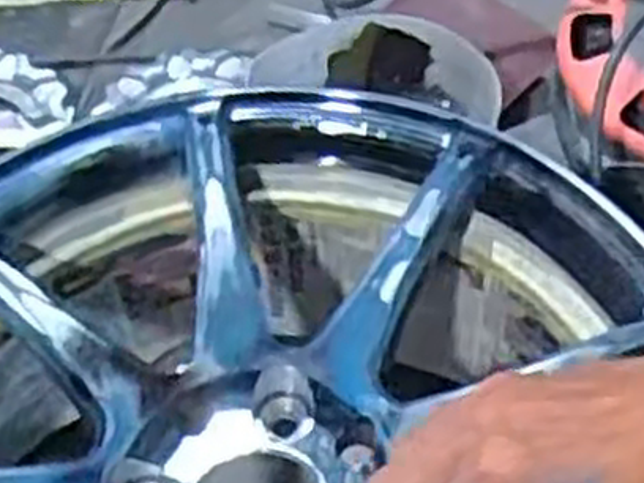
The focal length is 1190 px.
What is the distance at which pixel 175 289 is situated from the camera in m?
0.708

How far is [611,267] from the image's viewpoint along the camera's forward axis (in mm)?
601

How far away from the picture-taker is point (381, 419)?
544mm

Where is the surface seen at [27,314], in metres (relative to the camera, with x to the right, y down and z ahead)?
(-0.133, 0.032, 0.565)

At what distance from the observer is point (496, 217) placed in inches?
24.50

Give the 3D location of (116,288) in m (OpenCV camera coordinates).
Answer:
(-0.113, 0.025, 0.680)

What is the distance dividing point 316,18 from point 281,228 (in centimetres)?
28.4

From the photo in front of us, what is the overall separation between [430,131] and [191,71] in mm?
315

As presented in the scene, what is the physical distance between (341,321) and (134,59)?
1.288 feet

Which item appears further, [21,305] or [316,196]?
[316,196]

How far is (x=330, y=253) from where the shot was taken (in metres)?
0.693

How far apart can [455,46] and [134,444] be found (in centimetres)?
37.4

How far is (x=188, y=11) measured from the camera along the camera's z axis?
0.932 metres

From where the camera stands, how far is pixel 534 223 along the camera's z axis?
2.030ft

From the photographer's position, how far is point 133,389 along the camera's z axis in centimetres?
55.5

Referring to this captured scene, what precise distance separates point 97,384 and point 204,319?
2.17 inches

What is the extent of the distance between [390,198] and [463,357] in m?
0.127

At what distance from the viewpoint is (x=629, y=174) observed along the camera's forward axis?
0.756 meters

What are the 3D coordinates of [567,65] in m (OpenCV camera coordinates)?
(0.168, -0.120, 0.799)
